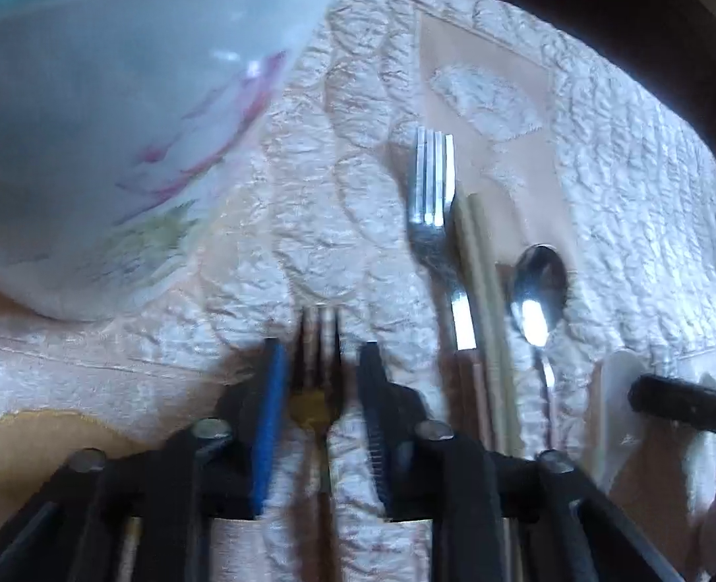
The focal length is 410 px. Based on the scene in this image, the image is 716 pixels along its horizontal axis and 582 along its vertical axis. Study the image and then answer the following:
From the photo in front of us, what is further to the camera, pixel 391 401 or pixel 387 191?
pixel 387 191

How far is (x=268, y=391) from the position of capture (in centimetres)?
9.6

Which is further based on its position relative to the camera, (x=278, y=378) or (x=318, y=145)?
(x=318, y=145)

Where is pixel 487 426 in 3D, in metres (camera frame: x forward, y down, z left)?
(0.140, 0.050, -0.048)

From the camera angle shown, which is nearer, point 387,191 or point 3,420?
point 3,420

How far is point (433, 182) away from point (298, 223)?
67mm

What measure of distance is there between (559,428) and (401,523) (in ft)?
0.277

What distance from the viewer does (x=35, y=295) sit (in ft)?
0.236

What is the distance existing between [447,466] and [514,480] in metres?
0.016

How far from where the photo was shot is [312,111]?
160 millimetres

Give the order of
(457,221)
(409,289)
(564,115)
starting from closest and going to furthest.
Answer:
(409,289) < (457,221) < (564,115)

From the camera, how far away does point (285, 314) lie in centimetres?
12.9

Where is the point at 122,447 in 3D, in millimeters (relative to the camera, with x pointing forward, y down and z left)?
(94, 45, 64)

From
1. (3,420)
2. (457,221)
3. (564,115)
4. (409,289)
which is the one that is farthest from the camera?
(564,115)

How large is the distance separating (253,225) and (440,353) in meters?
0.080

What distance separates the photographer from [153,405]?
0.103m

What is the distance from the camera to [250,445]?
7.6cm

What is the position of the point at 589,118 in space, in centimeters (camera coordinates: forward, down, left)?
(23.0, -11.4, -16.3)

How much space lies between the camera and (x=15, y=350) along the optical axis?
0.088 meters

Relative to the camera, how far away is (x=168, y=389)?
10.6cm

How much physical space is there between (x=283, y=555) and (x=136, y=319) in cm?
8.4

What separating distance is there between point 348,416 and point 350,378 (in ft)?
0.040

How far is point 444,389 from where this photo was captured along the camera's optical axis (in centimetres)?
14.0
